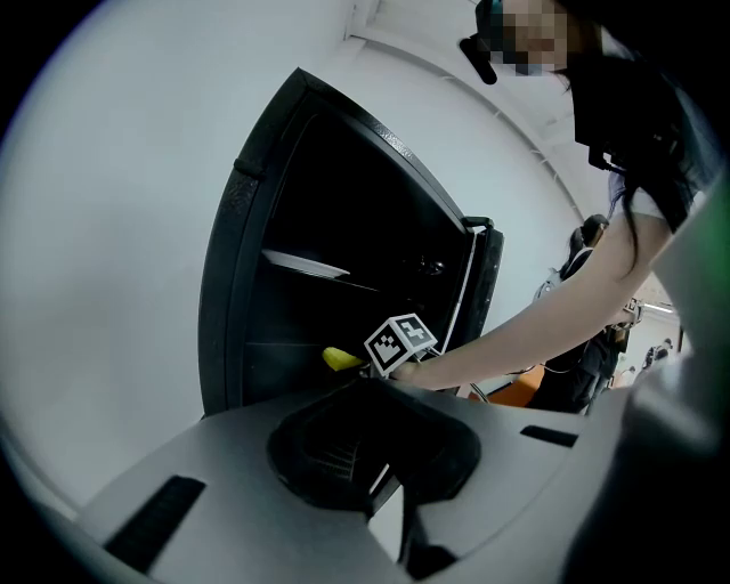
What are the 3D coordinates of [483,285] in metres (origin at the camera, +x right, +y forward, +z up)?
(0.218, 0.283, 0.012)

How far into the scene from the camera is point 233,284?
0.096 metres

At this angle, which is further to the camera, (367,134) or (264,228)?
(367,134)

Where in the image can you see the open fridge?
(330,285)

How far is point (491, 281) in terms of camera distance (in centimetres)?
28.2

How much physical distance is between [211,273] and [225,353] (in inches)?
2.26

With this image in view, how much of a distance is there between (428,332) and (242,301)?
0.807 feet

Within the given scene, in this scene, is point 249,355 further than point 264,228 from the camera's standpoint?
Yes

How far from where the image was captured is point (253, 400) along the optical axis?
0.382 meters

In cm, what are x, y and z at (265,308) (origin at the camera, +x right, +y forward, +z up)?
(-23.8, 37.8, -3.9)

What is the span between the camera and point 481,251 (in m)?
0.281

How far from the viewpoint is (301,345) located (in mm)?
452

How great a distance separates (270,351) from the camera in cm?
40.1

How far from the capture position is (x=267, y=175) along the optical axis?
92mm

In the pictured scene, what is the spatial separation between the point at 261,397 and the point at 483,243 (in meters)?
0.651

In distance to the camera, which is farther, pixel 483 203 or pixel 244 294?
pixel 483 203

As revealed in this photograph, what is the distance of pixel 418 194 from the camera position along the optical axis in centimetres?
20.9

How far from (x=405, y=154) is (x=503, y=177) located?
4.986 feet

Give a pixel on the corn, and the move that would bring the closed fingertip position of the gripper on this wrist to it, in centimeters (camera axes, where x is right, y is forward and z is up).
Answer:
(340, 361), offset (-6.1, 24.5, -9.5)
